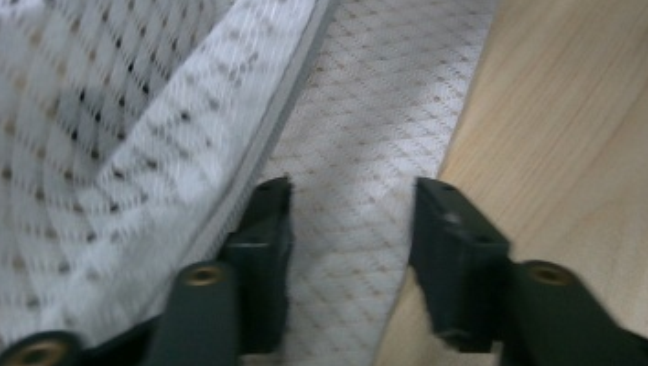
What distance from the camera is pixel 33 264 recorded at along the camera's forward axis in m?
0.112

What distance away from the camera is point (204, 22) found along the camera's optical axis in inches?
5.55

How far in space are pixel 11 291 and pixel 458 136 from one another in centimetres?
13.9

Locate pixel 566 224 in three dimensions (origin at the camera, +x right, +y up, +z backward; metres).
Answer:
(0.072, -0.012, -0.118)

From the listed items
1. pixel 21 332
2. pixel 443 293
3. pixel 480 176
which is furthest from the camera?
pixel 480 176

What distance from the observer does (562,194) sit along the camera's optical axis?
121 mm

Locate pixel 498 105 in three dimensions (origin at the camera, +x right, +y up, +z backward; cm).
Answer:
(5.9, 2.6, -13.3)

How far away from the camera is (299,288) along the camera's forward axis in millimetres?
108

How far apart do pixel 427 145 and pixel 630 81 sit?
0.259 feet

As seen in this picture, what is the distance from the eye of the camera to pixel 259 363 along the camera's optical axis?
0.309ft

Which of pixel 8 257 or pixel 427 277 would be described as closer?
pixel 427 277

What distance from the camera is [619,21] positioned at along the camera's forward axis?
0.149 metres

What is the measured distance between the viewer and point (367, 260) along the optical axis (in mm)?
112

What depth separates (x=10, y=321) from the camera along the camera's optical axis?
0.344 feet

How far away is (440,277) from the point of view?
0.254ft

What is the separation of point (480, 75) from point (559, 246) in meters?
0.062

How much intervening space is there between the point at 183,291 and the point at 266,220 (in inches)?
0.85

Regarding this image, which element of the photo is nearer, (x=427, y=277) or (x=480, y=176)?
(x=427, y=277)

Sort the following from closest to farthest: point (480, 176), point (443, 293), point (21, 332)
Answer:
point (443, 293)
point (21, 332)
point (480, 176)

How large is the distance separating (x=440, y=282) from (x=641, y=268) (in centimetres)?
7.7

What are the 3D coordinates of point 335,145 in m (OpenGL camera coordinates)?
(0.004, 0.012, -0.126)

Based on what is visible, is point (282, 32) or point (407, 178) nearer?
point (282, 32)
